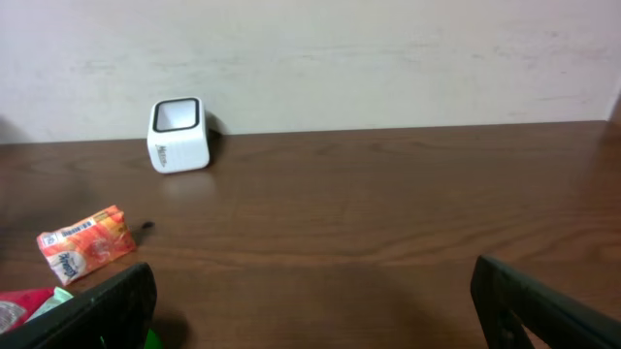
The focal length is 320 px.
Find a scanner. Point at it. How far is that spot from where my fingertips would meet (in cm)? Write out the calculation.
Where the fingertips would meet: at (307, 288), depth ≈ 9.5 cm
Scanner: at (179, 134), depth ≈ 47.3 cm
Forward = object depth − fingertip depth = 47.3 − 9.5 = 37.8 cm
Right of the fingertips ≈ -19.2 cm
Down from the fingertips ≈ -9.3 cm
Distance = √(forward² + right² + down²) = √(37.8² + (-19.2)² + (-9.3)²) = 43.4 cm
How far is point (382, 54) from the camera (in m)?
0.526
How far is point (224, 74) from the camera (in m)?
0.553
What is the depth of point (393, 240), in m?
0.337
